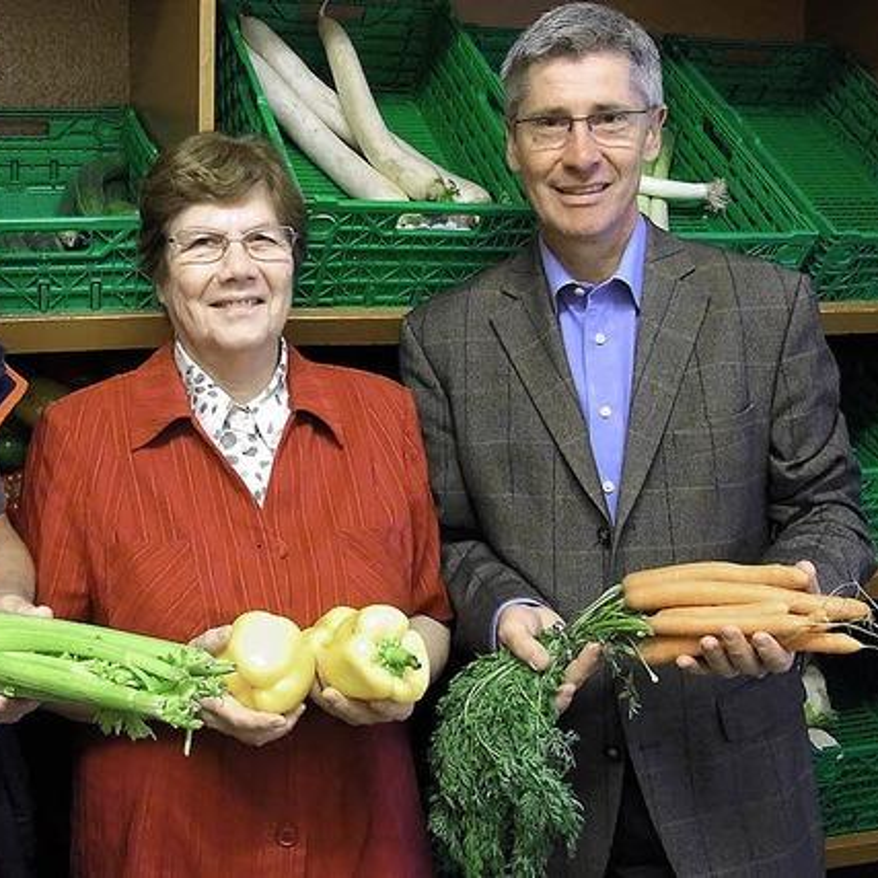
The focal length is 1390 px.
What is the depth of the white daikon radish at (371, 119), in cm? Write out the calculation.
Opposite edges: (320, 7), (445, 198)
Real size ≈ 37.4 cm
Size in the image = √((445 − 320)² + (198 − 7)²) = 228 px
Depth = focal length × real size / size in the image = 1390 × 37.4 / 228 = 228.0 cm
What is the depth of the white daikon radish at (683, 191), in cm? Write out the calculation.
Opposite edges: (639, 191), (728, 195)
Real size ≈ 14.9 cm
Size in the image = √((728 − 639)² + (195 − 191)²) = 89 px
Depth = focal length × real size / size in the image = 1390 × 14.9 / 89 = 232.7 cm
